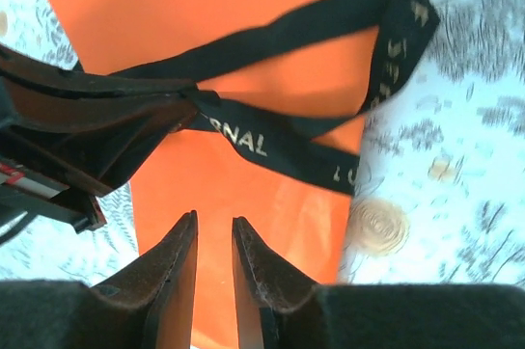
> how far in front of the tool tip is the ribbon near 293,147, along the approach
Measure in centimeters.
7.3 cm
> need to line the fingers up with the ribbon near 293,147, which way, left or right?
right
